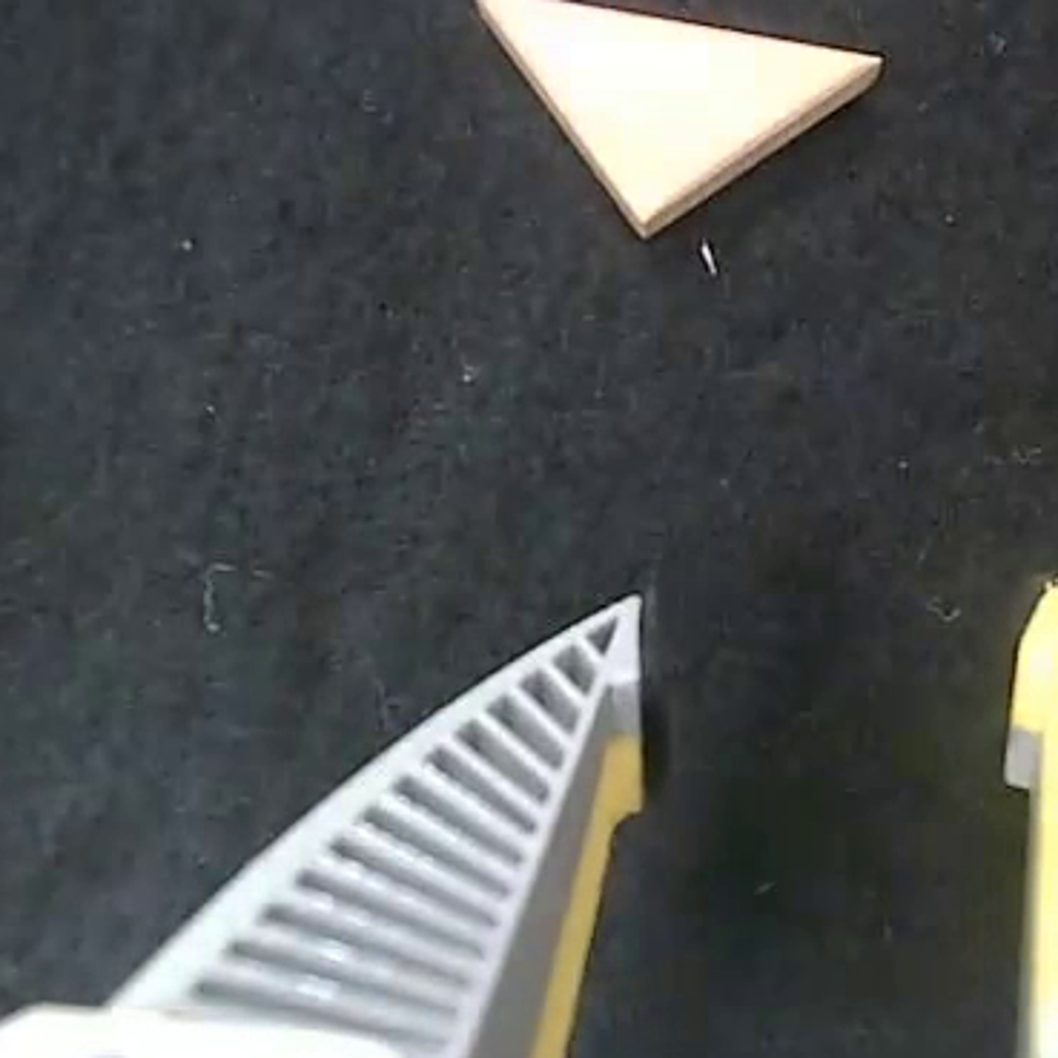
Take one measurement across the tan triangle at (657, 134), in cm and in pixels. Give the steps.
True span: about 2.7 cm
Edges: (640, 233), (678, 21)
Span in the image = sqrt((678 - 640)^2 + (233 - 21)^2) = 215 px
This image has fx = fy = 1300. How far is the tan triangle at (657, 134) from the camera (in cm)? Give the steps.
Depth = focal length * true span / span in the image = 1300 * 2.7 / 215 = 16.3 cm
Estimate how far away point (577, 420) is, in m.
0.16
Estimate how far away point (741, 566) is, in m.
0.15
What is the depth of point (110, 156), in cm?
16.1
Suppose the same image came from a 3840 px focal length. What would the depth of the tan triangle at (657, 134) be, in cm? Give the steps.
Depth = focal length * true span / span in the image = 3840 * 2.7 / 215 = 48.2 cm
